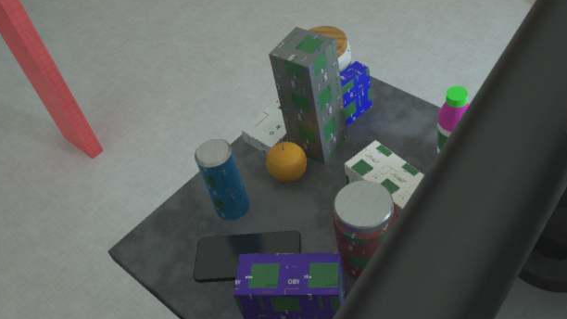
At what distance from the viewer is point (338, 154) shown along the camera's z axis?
1003 millimetres

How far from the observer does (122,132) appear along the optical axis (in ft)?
6.828

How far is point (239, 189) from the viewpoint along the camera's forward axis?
2.984ft

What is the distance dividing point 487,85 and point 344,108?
1.949ft

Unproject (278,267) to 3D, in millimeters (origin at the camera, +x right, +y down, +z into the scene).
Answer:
(-6, 138, 799)

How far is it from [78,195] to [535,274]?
1.489 m

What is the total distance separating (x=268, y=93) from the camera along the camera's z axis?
209.5 centimetres

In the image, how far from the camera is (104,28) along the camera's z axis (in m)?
2.502

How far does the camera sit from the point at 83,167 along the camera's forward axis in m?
2.001

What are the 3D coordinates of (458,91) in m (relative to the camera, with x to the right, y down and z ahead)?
(0.245, -0.096, 0.866)

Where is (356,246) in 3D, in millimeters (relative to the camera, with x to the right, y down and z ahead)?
(91, 108, 777)

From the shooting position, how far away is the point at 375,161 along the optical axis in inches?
34.64

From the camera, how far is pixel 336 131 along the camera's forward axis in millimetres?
983

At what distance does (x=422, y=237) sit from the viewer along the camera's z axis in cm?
36.0

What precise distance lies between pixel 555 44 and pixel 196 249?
633 millimetres
